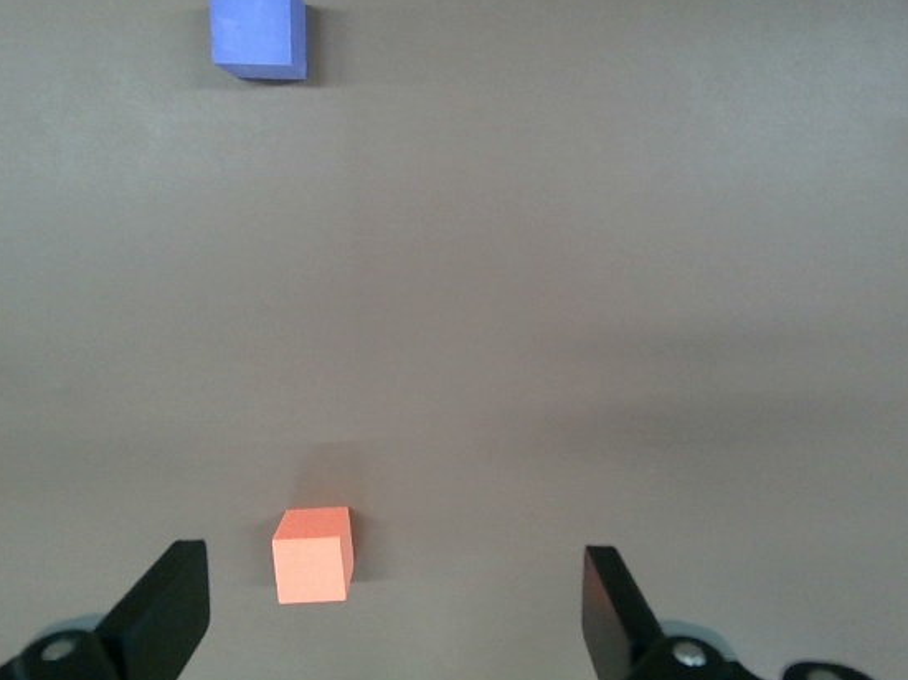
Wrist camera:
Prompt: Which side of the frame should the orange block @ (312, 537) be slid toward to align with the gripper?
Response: Right

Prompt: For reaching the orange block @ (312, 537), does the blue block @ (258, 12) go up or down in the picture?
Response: Down

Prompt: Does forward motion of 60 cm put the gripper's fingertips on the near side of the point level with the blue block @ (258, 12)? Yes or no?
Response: No

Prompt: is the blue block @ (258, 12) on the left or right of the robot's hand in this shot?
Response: Left

